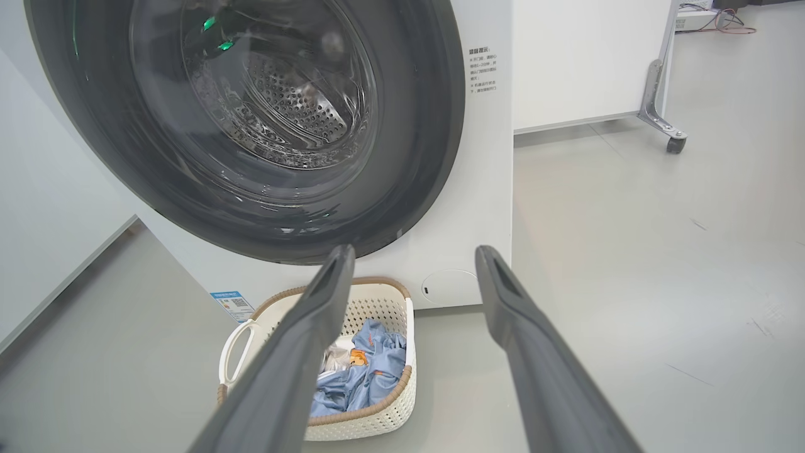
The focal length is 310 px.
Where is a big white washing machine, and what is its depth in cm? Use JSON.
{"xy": [294, 121], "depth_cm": 42.1}
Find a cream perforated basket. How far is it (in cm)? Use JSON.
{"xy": [378, 294], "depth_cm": 54.1}
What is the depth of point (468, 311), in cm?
61.8
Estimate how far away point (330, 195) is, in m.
0.424
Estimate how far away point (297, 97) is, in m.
0.401
